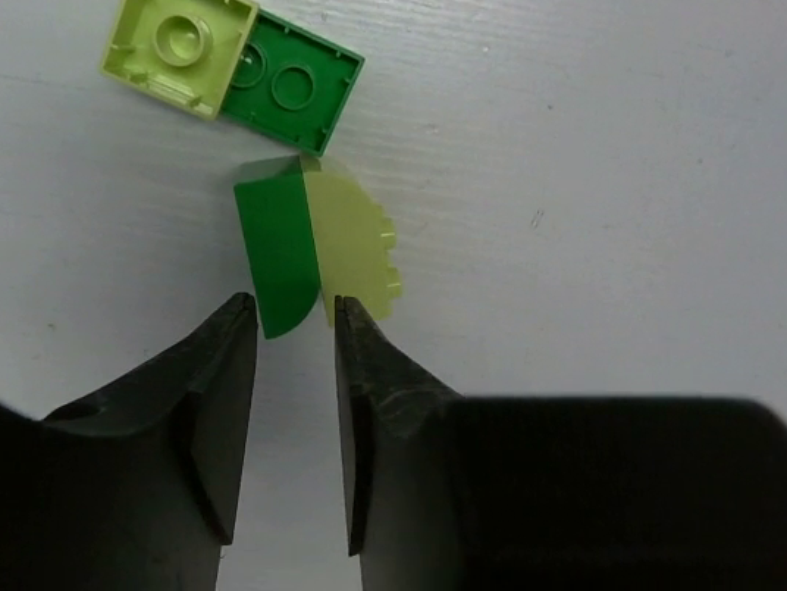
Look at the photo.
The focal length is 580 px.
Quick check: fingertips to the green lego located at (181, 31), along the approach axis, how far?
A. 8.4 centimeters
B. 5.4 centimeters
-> B
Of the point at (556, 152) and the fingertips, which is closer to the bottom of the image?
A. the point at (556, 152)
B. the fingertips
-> B
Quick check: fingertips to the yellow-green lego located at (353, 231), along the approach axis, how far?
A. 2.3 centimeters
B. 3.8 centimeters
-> A
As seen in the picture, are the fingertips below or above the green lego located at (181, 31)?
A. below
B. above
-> A
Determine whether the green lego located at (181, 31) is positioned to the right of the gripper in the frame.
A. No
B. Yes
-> A
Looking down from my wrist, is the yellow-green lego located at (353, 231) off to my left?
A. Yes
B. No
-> B
